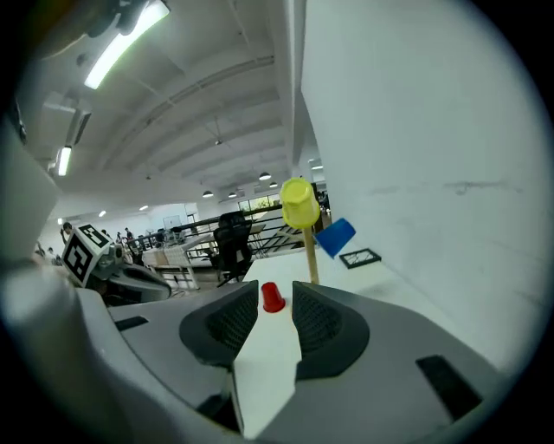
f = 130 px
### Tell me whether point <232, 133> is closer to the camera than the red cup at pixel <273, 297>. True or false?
False.

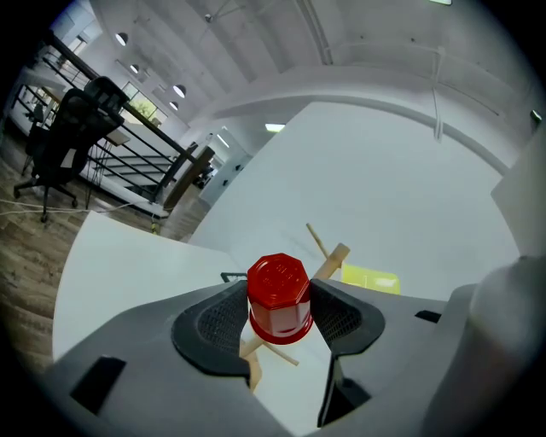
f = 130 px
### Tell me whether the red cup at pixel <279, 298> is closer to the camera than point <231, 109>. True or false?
True.

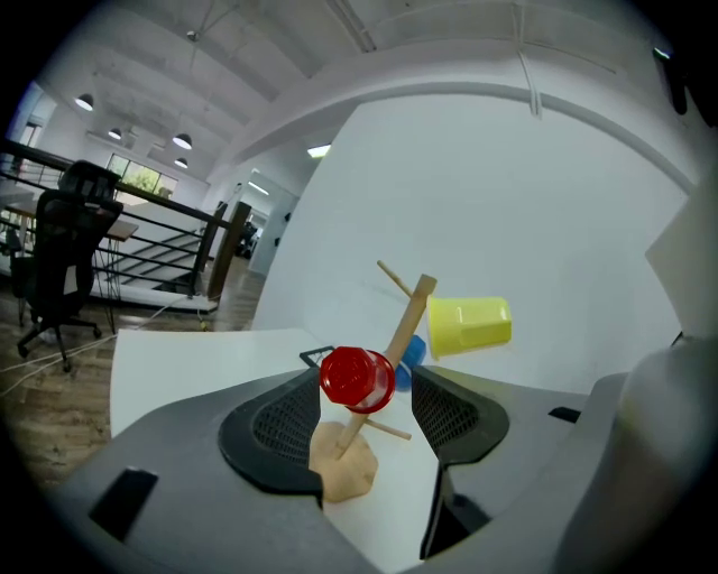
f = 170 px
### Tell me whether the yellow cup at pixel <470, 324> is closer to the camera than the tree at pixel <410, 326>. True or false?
True.

